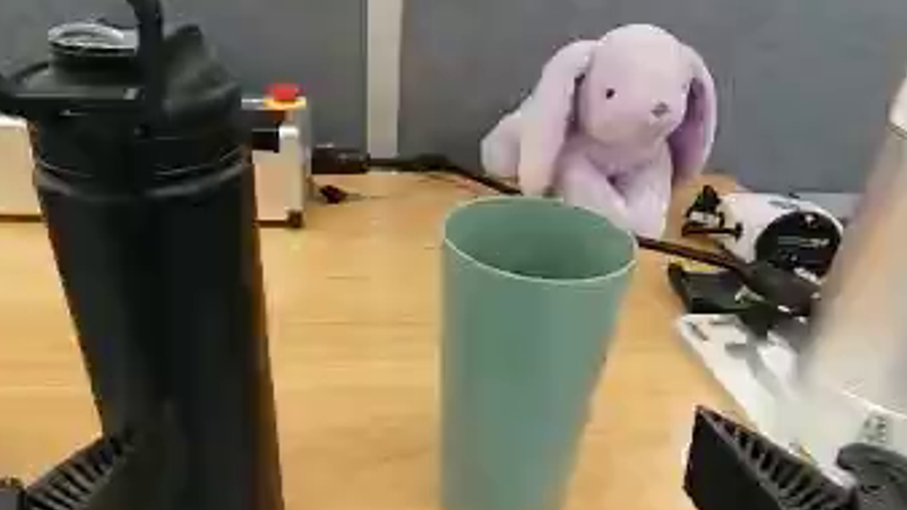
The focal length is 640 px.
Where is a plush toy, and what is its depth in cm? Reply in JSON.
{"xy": [618, 116], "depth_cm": 62.4}
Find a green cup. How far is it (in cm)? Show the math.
Position in the image: (500, 369)
Endpoints: (443, 370), (596, 373)
Span in pixels = √((596 − 443)² + (373 − 370)²) = 153 px
Physical span ≈ 6.9 cm
Distance from the camera = focal length × physical span / span in pixels = 640 × 6.9 / 153 = 28.9 cm
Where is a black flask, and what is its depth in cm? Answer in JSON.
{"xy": [140, 157], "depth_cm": 19.9}
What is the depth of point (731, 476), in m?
0.158
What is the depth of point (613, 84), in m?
0.618
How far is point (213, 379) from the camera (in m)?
0.252
